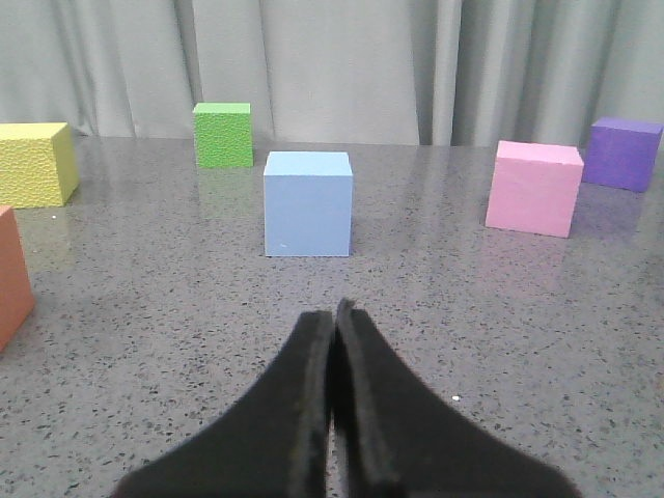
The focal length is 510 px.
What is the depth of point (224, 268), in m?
0.34
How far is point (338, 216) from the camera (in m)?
0.35
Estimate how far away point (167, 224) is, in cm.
41.3
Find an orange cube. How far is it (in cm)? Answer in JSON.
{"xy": [17, 301], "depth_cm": 27.4}
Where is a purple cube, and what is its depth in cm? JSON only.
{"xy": [620, 155], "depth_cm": 51.6}
